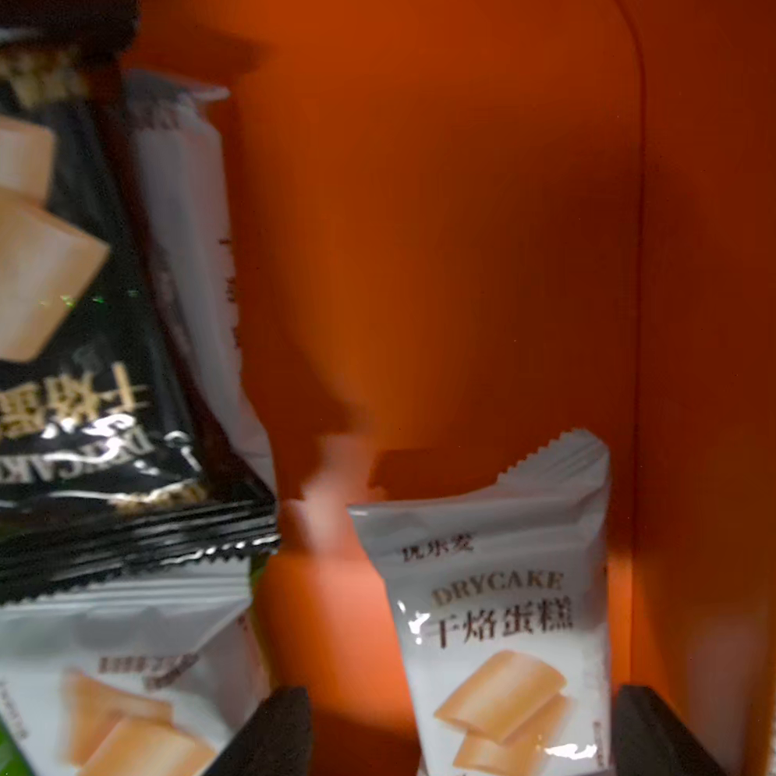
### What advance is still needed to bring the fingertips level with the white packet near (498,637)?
0.6 in.

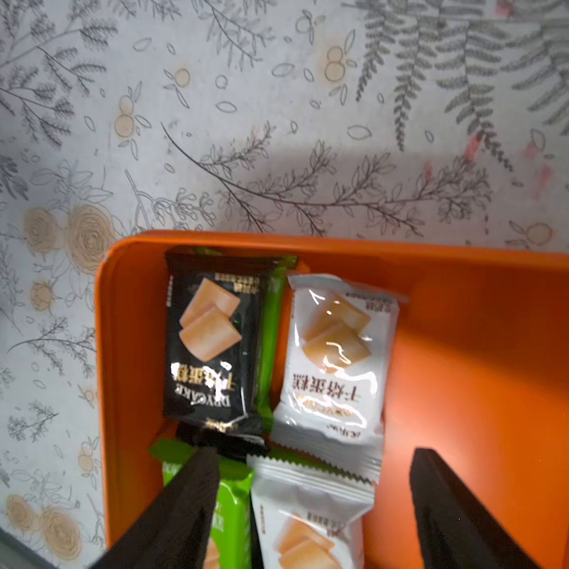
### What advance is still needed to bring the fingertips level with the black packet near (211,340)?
1.9 in.

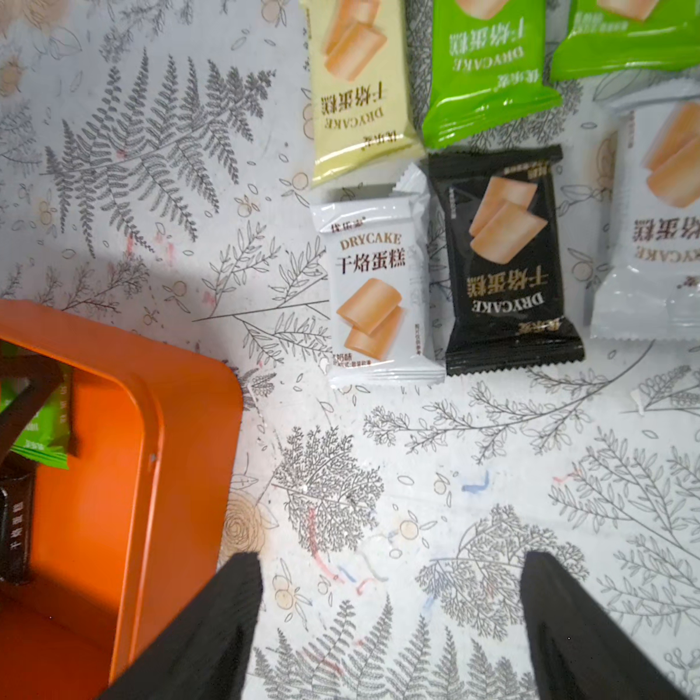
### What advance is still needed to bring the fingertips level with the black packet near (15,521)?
4.1 in.

